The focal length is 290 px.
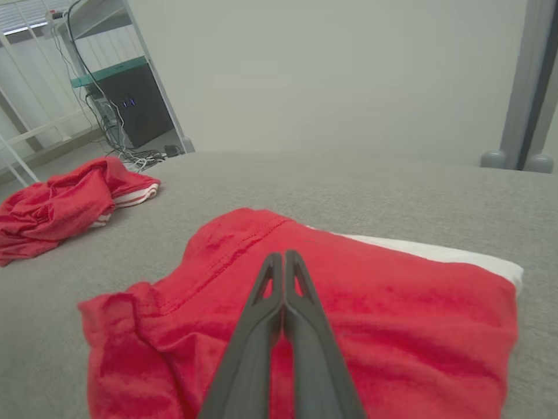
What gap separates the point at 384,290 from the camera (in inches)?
4.84

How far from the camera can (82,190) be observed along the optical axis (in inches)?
13.40

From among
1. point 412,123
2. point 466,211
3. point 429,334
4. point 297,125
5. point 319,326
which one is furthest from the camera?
point 297,125

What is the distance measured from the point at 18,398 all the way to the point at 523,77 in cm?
71.5

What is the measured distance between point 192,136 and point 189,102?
0.445ft

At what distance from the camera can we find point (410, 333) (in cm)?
10.3

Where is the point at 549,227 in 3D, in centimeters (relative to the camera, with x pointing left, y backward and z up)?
(-18.3, -18.9, -1.2)

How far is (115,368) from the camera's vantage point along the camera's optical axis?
0.337 ft

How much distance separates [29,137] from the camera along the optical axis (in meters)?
2.459

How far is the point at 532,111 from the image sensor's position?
1.574 feet

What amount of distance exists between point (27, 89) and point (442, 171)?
3.332m

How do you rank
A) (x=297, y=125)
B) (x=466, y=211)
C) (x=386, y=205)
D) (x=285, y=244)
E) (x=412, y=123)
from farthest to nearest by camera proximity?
(x=297, y=125) > (x=412, y=123) > (x=386, y=205) > (x=466, y=211) > (x=285, y=244)

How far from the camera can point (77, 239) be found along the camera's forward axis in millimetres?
336

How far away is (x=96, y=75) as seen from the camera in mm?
1713

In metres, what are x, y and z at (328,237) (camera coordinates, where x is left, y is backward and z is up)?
(-0.028, -0.164, -0.016)

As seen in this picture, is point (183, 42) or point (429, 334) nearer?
point (429, 334)

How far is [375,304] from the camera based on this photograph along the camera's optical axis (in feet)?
0.390

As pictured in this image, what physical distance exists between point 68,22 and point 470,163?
179.3 cm

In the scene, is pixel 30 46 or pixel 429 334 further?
pixel 30 46

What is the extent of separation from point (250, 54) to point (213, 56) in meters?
0.132

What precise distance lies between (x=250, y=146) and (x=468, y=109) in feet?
1.946

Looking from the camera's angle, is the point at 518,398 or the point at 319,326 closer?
the point at 319,326

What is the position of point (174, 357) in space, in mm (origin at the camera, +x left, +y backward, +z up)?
(41, -107, -58)
